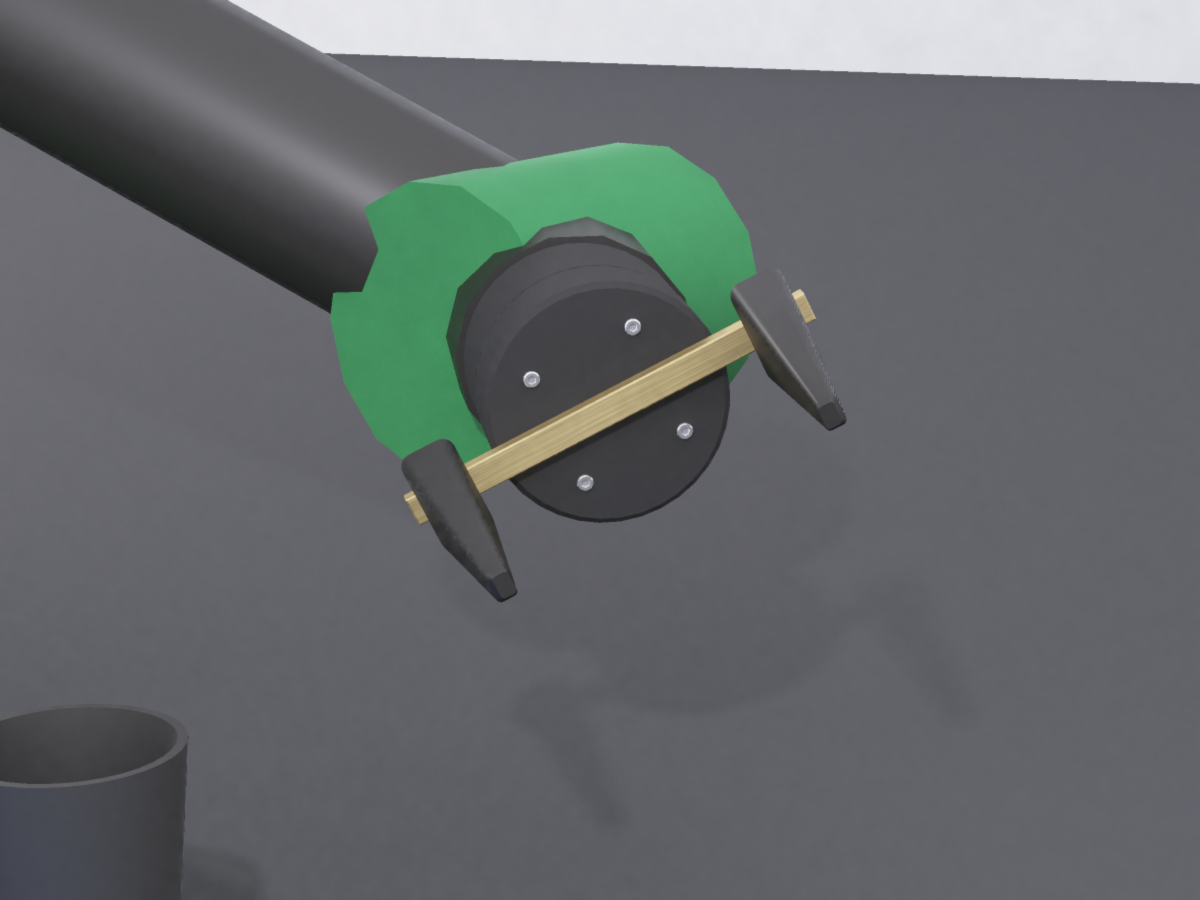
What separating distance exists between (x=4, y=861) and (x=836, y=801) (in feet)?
1.19

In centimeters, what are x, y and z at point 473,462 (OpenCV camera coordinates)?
(-3.8, 0.4, 80.9)

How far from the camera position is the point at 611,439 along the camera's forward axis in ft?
2.68

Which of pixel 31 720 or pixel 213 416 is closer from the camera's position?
pixel 31 720

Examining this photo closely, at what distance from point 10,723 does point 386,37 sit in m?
2.94

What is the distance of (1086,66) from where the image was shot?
3.24 m

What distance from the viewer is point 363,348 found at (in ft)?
3.04

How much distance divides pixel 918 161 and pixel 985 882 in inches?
68.33

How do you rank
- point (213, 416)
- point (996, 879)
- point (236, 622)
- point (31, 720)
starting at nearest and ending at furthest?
point (31, 720), point (996, 879), point (236, 622), point (213, 416)

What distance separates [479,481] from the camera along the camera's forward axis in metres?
0.81

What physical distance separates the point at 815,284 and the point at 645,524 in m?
0.66

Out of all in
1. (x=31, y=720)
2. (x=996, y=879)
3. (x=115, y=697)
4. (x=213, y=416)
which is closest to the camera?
(x=31, y=720)

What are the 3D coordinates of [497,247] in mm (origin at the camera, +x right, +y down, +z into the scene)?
(-33, -66, 878)

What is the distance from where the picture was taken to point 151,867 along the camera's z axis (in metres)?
0.76

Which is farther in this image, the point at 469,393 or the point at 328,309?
the point at 328,309

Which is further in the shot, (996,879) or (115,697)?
(115,697)

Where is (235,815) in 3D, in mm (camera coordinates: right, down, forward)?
(-135, 135, 1001)

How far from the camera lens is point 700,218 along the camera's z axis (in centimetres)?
93.7

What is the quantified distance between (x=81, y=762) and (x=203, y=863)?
168 mm

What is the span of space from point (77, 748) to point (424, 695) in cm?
33.9

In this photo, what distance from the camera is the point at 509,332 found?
0.81 metres

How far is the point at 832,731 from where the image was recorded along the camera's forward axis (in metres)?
1.08

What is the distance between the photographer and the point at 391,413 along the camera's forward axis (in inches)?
36.36
